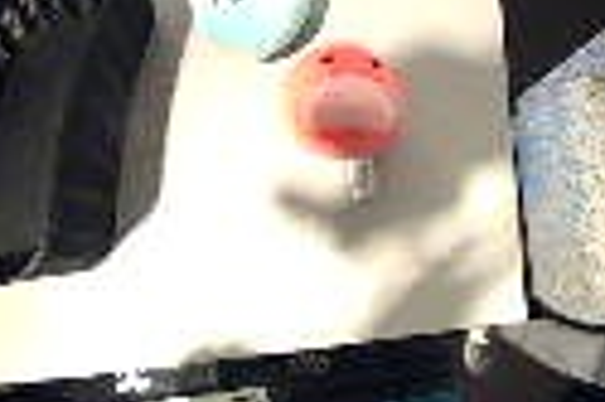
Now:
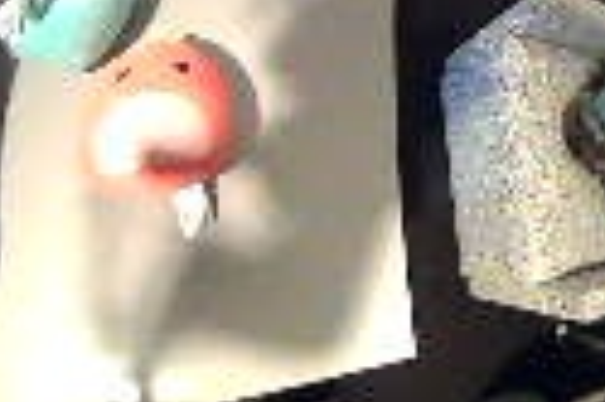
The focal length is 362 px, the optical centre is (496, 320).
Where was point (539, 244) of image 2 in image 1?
out of view
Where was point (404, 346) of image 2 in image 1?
[516, 308]
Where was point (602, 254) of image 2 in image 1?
out of view
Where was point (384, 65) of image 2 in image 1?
[500, 86]
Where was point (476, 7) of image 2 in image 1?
[536, 54]
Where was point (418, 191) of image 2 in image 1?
hidden
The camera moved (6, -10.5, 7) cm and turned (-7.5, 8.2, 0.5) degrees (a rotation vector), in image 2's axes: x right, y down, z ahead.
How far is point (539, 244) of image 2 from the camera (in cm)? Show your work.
Same point in image 1: out of view, so can't triangulate
Depth ≈ 90.5 cm
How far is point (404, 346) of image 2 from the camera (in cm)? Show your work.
Same point in image 1: (516, 308)
Lens distortion: small
Corrected for the turn = (516, 308) rotated by (7.5, -8.2, -0.5) degrees = (464, 260)
Parallax in y = 260 − 346 = -86 px
Pixels from centre = 260 − 320 = -60 px
Depth = (focal length × move down − pixels from centre × move ahead) ÷ parallax = (362 × (-10.5) − (-60) × 7) ÷ (-86) = (-3801 − (-420)) ÷ (-86) = -3381 ÷ (-86) = 39.3 cm
